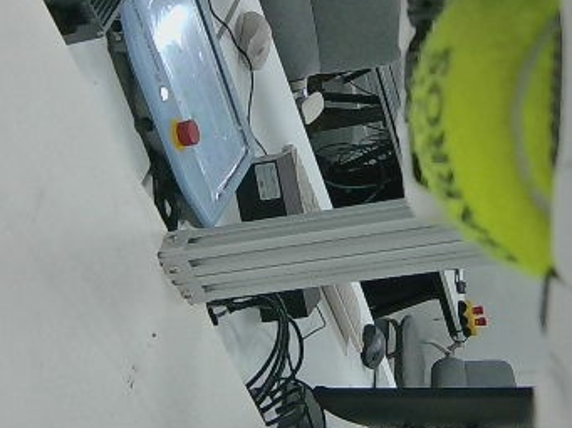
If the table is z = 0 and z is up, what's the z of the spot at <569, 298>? 0.334 m
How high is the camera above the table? 0.333 m
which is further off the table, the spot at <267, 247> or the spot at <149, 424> the spot at <267, 247>
